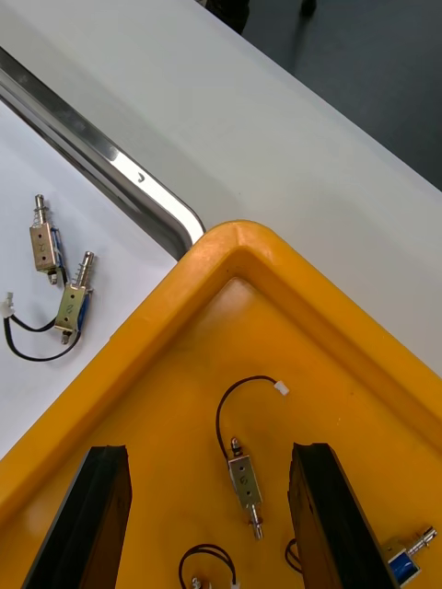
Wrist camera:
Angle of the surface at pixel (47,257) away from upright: 88°
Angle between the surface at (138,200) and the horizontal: 69°
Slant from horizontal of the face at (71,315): 6°
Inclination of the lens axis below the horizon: 85°
